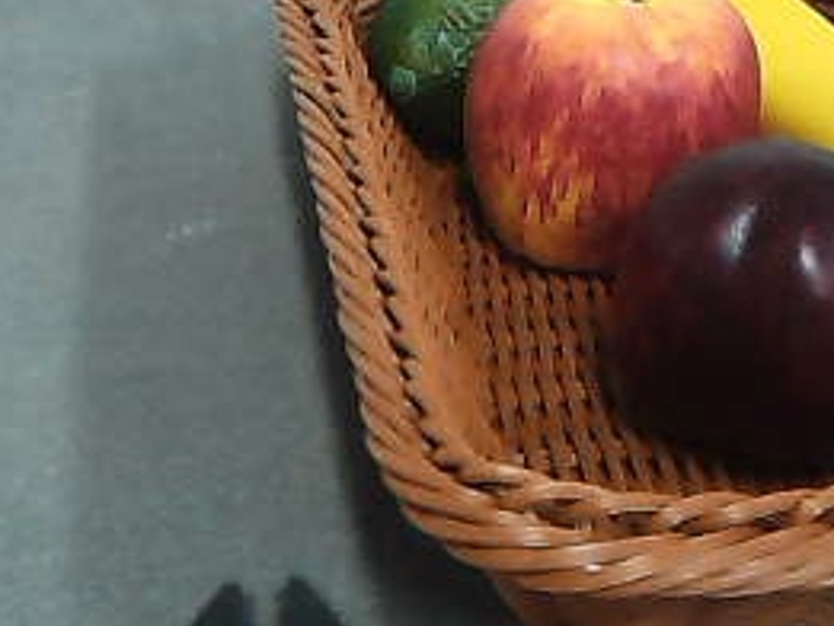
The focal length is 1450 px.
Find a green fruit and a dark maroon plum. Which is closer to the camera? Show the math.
Green fruit: at (445, 1), depth: about 39.2 cm
Dark maroon plum: at (778, 305), depth: about 26.8 cm
Depths: 26.8 < 39.2
Answer: dark maroon plum
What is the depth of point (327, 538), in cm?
29.9
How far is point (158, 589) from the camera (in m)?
0.288
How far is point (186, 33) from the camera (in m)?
0.523
